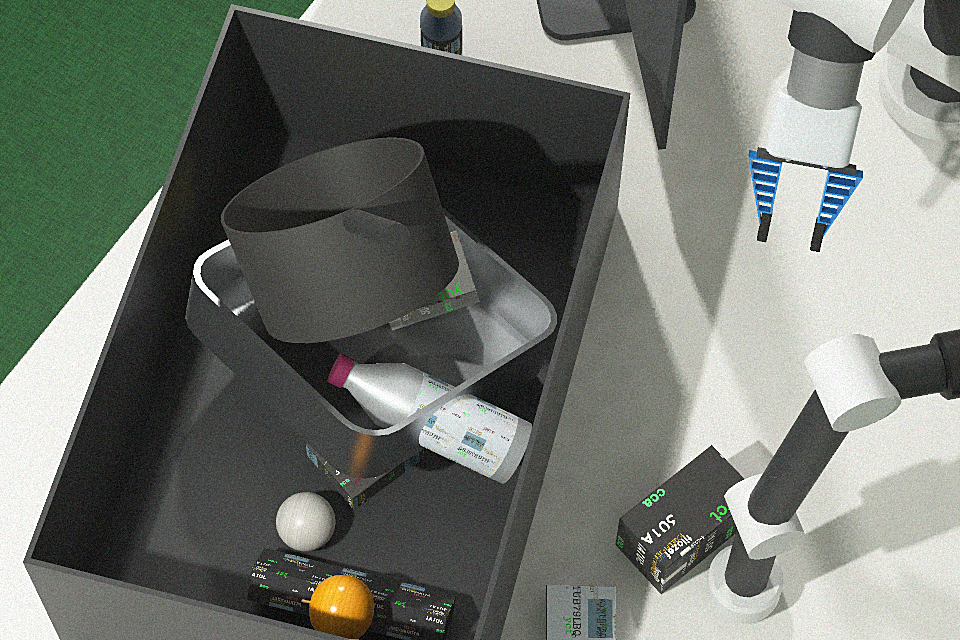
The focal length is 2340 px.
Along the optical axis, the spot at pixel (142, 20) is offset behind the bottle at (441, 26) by 3 ft.
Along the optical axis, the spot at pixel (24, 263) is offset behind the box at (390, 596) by 4 ft.
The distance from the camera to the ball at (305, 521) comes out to 7 ft.
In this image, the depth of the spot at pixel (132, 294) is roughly 7 ft.
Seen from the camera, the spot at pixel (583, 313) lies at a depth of 8 ft.
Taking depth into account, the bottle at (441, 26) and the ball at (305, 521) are 2 ft apart.
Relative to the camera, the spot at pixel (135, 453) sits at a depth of 8 ft.
